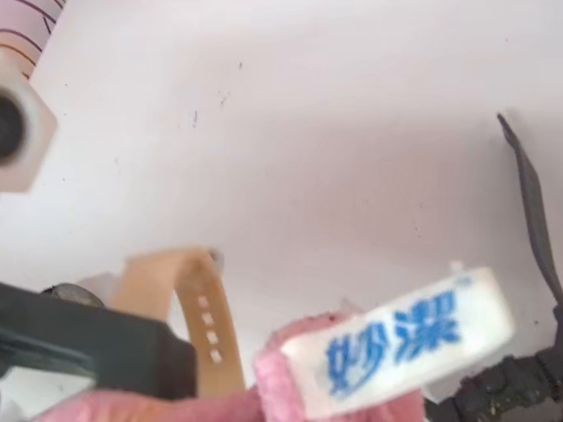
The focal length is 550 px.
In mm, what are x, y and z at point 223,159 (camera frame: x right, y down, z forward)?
(-45, -34, 405)

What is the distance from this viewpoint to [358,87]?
37.0 cm

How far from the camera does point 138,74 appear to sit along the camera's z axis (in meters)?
0.516

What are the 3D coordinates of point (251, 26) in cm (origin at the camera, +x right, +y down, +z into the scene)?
(-2.8, -13.9, 45.9)

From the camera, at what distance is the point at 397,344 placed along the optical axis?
2.97 inches

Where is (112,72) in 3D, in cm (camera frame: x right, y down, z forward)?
(-17.1, -12.7, 54.2)

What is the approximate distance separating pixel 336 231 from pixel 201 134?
15.5 cm

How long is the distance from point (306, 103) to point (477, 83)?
0.111 metres

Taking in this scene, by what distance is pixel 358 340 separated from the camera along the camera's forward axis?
0.251 feet

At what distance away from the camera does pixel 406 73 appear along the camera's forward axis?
35.7cm

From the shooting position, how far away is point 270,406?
7.6 centimetres

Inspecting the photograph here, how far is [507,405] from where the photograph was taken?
0.201 metres

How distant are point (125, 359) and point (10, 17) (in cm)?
70.0

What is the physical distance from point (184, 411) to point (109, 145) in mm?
443

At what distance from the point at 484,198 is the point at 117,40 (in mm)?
414

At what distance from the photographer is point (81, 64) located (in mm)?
582

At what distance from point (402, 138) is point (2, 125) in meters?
0.232

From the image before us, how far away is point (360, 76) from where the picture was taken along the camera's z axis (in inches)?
14.73
